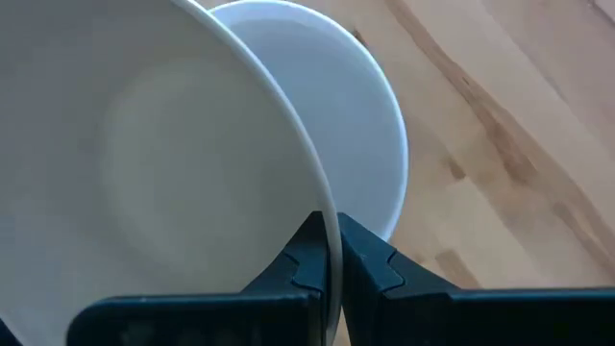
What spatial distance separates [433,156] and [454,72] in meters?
0.072

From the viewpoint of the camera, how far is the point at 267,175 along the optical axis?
129mm

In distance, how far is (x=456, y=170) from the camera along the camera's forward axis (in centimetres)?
26.6

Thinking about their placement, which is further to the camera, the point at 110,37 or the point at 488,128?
the point at 488,128

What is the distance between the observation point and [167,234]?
0.504ft

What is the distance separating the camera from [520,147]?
9.88 inches

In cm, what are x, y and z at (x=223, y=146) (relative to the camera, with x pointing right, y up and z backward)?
(-3.5, 1.1, -13.4)

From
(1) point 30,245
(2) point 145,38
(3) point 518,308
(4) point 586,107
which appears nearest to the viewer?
(3) point 518,308

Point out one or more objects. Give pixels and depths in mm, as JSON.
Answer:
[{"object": "held bowl", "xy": [163, 144], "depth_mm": 143}, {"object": "white bowl", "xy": [360, 114], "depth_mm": 178}]

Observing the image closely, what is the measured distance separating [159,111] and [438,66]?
0.228 metres

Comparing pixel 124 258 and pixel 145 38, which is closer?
pixel 145 38

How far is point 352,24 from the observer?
28.6 cm

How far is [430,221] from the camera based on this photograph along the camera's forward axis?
274 mm

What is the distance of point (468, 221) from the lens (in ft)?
0.869

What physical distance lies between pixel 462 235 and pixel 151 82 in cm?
25.7

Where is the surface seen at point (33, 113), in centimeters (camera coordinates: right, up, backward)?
(-11.7, 2.5, -13.3)

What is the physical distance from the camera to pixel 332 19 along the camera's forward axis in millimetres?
291

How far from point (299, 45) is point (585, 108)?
0.739 ft
